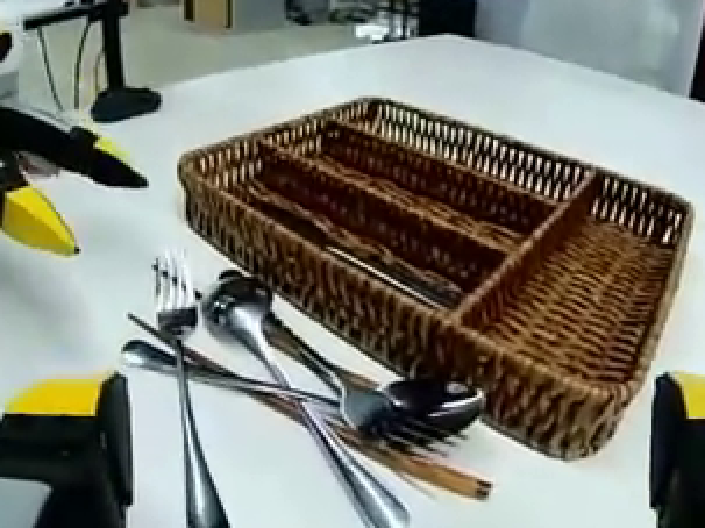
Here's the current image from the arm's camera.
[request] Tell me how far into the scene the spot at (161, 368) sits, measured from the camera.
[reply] About 26.3 centimetres from the camera.
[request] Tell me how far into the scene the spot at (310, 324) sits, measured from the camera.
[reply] About 30.5 centimetres from the camera.
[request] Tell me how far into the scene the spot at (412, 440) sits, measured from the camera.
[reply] About 22.6 centimetres from the camera.
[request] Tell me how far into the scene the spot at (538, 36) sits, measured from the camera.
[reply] About 104.6 centimetres from the camera.
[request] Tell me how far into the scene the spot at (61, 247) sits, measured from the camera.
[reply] About 21.4 centimetres from the camera.
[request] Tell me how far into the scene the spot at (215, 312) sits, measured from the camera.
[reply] About 29.7 centimetres from the camera.
